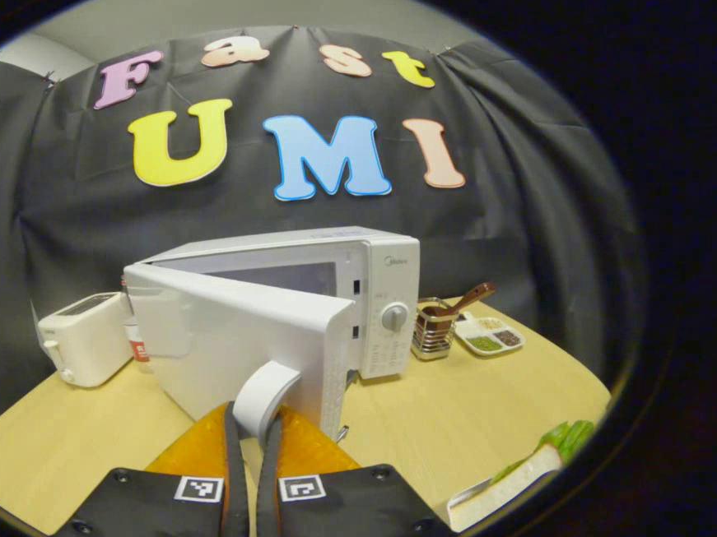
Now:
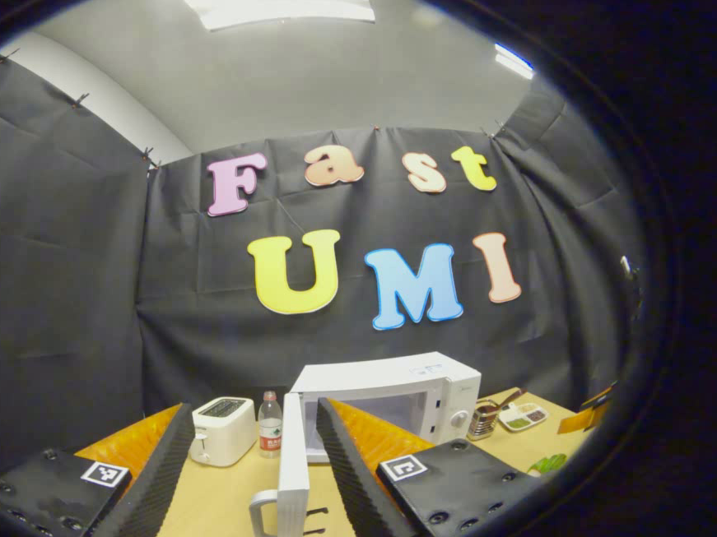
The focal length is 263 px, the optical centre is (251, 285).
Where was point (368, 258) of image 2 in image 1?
[267, 124]
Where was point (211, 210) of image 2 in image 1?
[98, 104]
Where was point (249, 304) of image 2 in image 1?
[128, 184]
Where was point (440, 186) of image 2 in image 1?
[364, 72]
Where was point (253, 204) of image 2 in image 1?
[141, 91]
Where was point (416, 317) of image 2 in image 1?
[330, 188]
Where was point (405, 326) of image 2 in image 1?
[316, 197]
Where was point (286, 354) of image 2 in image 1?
[171, 235]
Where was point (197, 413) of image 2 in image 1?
[54, 314]
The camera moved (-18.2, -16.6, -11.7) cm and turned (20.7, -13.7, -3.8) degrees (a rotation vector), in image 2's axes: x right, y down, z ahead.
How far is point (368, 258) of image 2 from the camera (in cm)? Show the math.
Same point in image 1: (267, 124)
Lens distortion: too large to triangulate
Depth by eye: about 89.8 cm
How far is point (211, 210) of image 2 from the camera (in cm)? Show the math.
Same point in image 1: (98, 104)
Lens distortion: too large to triangulate
Depth by eye: about 115.1 cm
